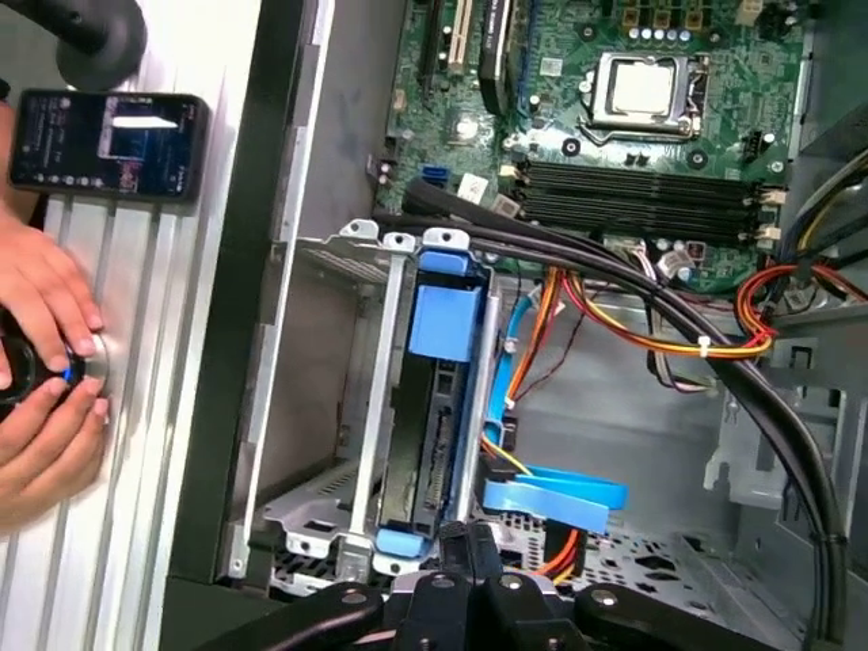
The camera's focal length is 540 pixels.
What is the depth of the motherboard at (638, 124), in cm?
33.3
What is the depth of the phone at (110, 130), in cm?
41.4
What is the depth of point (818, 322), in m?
0.25
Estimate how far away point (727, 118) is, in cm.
32.0
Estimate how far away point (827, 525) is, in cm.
19.3
